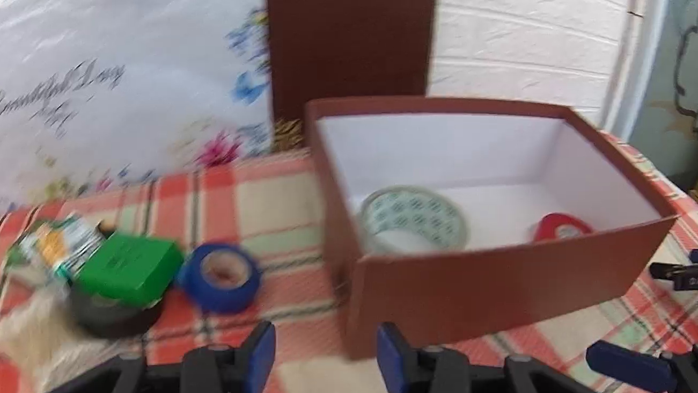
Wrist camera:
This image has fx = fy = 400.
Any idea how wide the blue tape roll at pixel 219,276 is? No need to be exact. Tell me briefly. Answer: About 6 centimetres, judging by the image.
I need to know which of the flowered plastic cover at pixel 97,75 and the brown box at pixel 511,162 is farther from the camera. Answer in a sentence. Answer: The more distant is the brown box.
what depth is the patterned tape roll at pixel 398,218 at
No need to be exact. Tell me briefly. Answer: About 34 centimetres from the camera.
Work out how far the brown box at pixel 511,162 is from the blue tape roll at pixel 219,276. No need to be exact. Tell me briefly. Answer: Approximately 31 centimetres.
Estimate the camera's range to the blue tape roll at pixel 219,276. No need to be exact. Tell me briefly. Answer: 28 centimetres or so.
